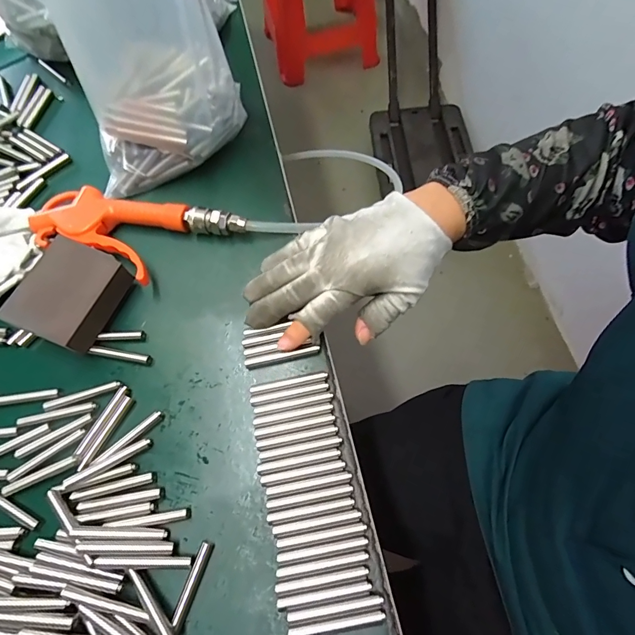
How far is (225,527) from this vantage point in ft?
0.850

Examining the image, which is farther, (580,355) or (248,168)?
(580,355)

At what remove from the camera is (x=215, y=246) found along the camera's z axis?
0.346 metres

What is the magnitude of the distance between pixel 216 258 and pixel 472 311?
990 mm

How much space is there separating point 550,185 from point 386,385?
2.908 ft

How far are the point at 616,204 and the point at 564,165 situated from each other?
0.050 m

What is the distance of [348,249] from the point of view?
0.911ft

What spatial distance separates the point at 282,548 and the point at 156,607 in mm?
82

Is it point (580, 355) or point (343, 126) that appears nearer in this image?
point (580, 355)

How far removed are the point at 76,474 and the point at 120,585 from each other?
79 mm

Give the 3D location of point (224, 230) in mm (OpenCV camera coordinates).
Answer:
(-81, -76, 335)

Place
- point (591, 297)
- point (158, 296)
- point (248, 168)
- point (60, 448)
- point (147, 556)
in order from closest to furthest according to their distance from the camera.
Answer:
point (147, 556)
point (60, 448)
point (158, 296)
point (248, 168)
point (591, 297)

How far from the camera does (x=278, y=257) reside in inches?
12.48

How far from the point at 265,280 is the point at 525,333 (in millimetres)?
1076

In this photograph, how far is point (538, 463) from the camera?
14.02 inches

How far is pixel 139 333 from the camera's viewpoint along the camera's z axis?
31.2 cm

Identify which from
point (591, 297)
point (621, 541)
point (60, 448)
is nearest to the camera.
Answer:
point (621, 541)

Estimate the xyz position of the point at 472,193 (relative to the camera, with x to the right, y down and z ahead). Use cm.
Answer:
(11.2, -9.0, 27.8)

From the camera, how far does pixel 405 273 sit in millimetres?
273

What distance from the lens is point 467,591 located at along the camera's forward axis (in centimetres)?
36.1

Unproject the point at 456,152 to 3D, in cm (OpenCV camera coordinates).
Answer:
(45.0, -53.7, 124.8)

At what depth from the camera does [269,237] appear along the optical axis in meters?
0.340
